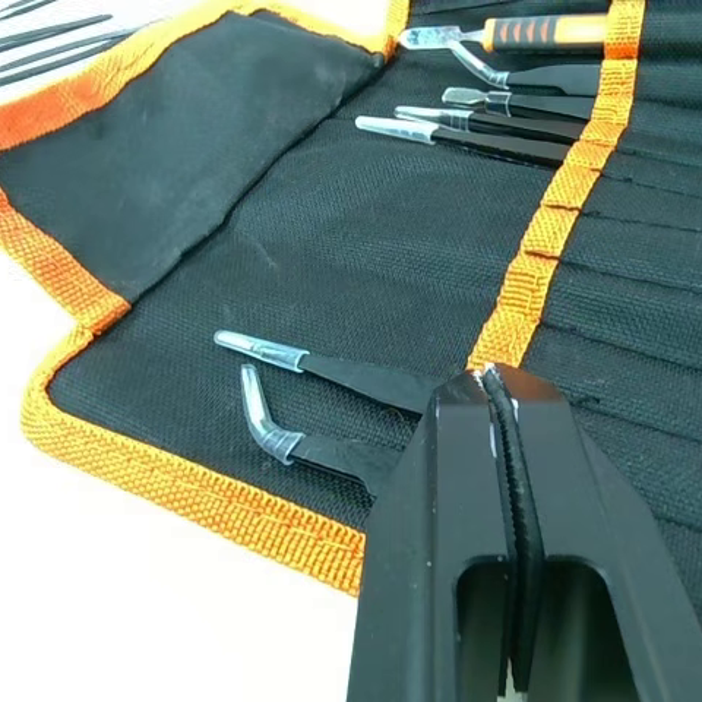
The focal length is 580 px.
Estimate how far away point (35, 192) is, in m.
0.142
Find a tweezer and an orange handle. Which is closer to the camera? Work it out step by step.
Tweezer: at (506, 146), depth: about 15.7 cm
Orange handle: at (562, 32), depth: about 17.8 cm
Compare the depths: 15.7 < 17.8
Closer: tweezer
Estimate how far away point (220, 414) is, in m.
0.115
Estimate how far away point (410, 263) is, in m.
0.135
